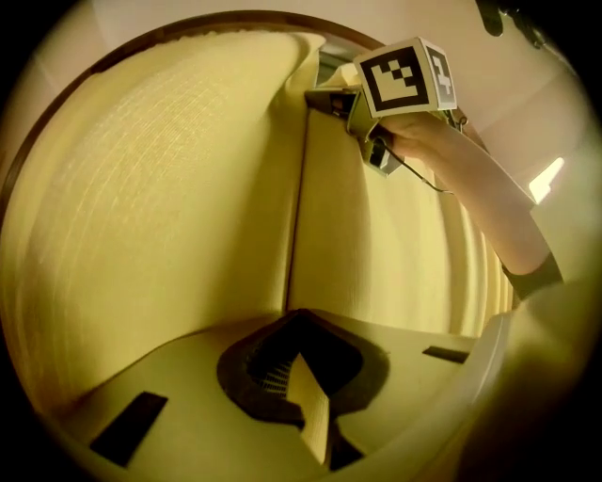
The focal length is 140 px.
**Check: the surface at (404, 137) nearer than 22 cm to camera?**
Yep.

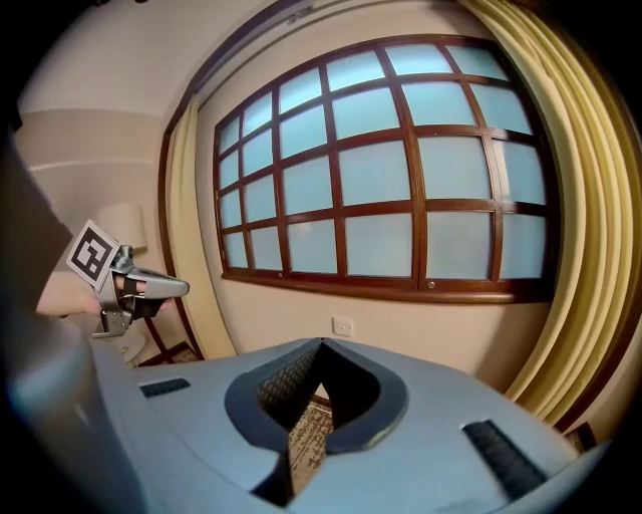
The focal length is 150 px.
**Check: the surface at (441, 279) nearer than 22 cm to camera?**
Nope.

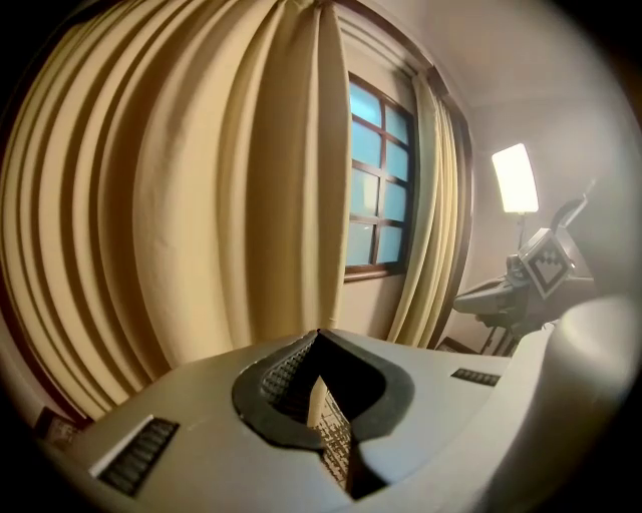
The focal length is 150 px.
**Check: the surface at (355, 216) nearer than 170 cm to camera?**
Yep.

